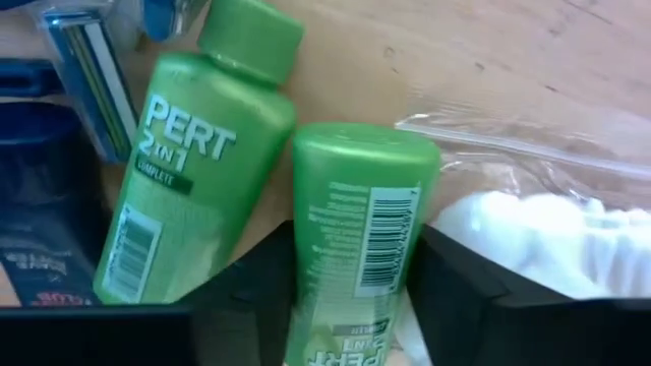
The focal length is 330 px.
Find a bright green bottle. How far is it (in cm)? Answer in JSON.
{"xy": [350, 244], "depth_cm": 8.2}
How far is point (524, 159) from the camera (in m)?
0.10
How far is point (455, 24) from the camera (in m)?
0.09
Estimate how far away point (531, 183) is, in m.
0.10
